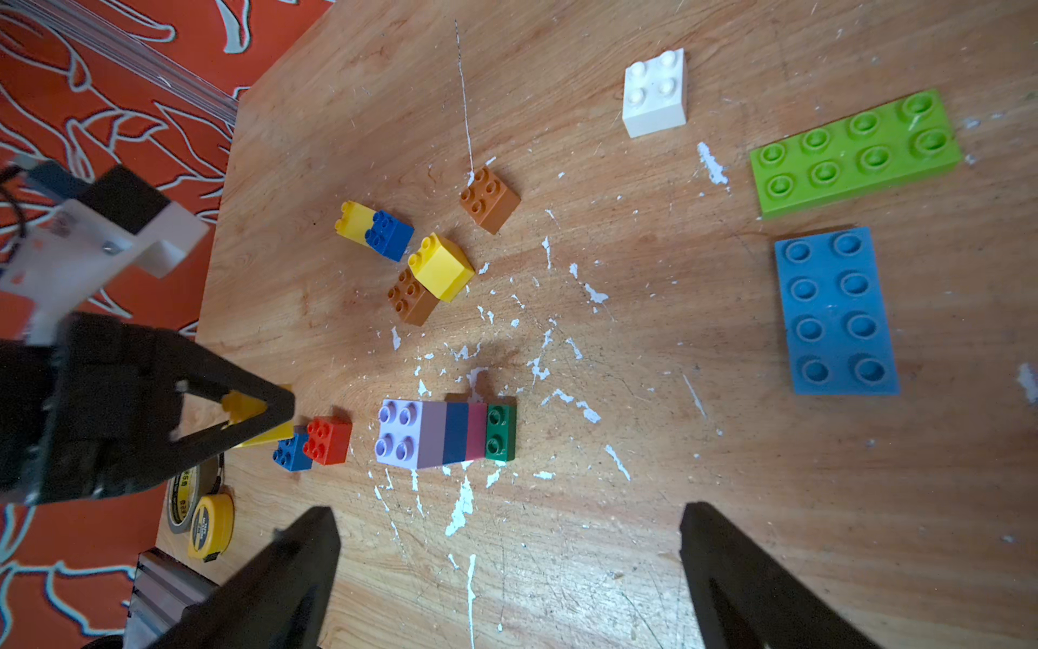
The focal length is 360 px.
**Question:** Where along the depth axis is the tape roll at (183, 498), counting from the camera? In cm, please. Number only.
**Answer:** 46.5

**Question:** What's the physical length of the light blue plate at (834, 311)? In cm, please. Number only.
**Answer:** 6.4

**Question:** From the camera, how far is the lime plate at (853, 152)? In cm, please. Number only.
**Answer:** 15.8

